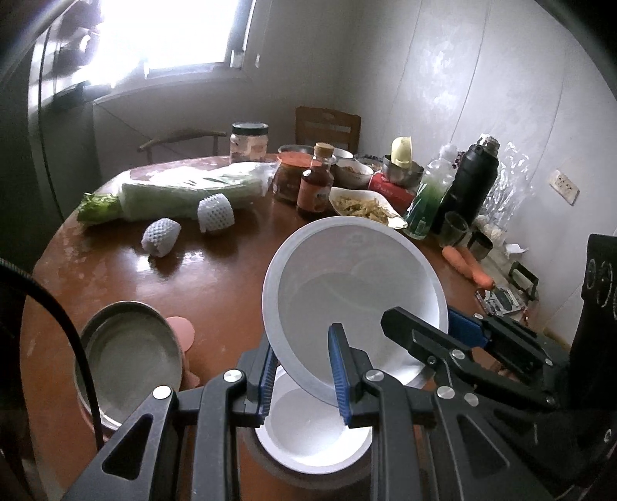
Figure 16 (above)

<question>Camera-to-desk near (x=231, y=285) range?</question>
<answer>320 mm.</answer>
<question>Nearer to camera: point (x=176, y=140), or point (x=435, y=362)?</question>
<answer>Point (x=435, y=362).</answer>
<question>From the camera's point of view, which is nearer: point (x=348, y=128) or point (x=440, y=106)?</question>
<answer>Point (x=440, y=106).</answer>
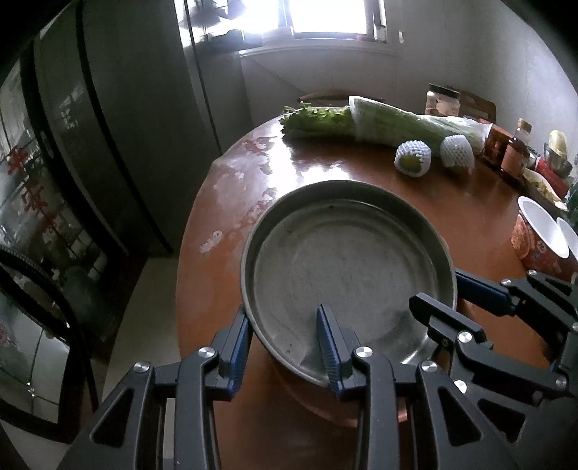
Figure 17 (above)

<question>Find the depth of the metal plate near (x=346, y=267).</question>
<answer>144 mm.</answer>
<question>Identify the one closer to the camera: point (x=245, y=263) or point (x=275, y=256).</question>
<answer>Point (x=245, y=263).</answer>
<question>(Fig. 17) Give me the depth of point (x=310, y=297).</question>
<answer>135 mm.</answer>
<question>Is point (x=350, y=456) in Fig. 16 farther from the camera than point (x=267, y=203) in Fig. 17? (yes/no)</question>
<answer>No.</answer>
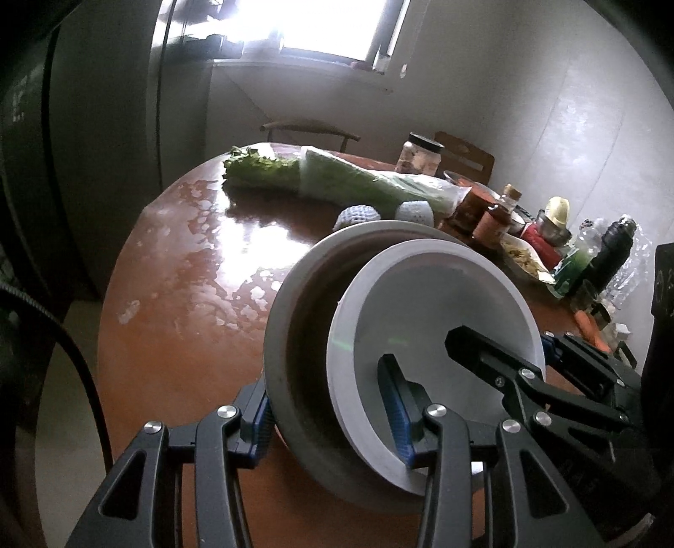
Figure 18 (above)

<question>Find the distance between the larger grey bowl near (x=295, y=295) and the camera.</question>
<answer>107 mm.</answer>
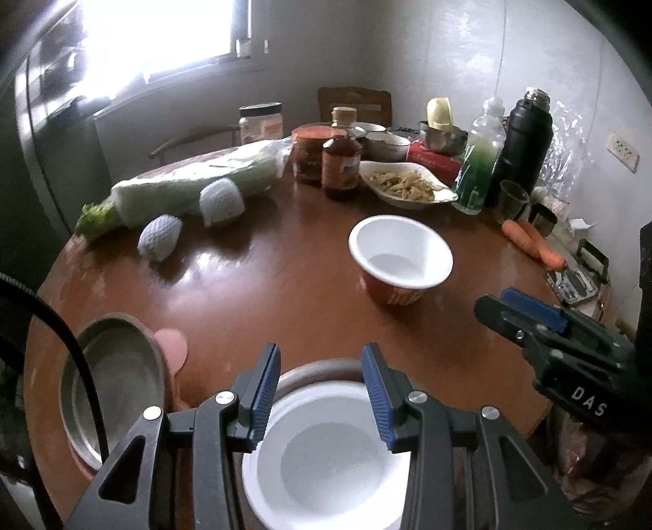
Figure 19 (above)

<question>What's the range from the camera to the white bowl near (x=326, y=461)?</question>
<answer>150 mm.</answer>
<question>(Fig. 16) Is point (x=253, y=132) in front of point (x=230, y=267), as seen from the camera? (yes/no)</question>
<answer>No.</answer>
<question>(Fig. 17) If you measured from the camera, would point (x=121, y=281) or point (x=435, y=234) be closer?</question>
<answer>Point (x=435, y=234).</answer>
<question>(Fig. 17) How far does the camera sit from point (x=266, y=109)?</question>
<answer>1122 mm.</answer>
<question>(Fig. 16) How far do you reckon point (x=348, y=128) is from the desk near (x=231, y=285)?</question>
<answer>1326 mm.</answer>
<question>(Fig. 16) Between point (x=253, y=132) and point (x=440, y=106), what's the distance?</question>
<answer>863 mm.</answer>
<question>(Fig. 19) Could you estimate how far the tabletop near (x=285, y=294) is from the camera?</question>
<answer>265 mm.</answer>
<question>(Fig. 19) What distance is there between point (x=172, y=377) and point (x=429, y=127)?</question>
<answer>560 mm.</answer>
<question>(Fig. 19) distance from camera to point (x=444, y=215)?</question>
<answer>390 mm.</answer>
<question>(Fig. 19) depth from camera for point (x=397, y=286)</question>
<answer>211 mm.</answer>
